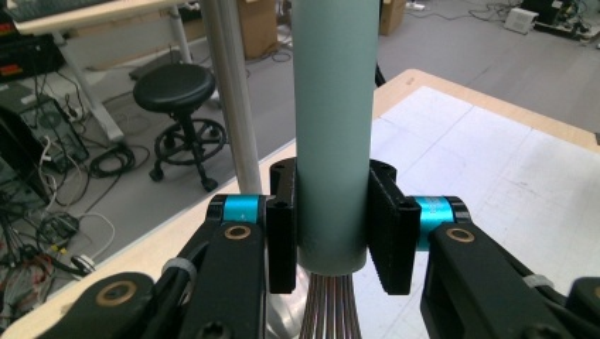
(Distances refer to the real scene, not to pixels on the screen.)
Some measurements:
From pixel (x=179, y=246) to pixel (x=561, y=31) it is 3.3 meters.
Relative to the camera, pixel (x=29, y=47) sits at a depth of 2.0 meters.
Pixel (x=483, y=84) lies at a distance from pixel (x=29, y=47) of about 3.0 meters.
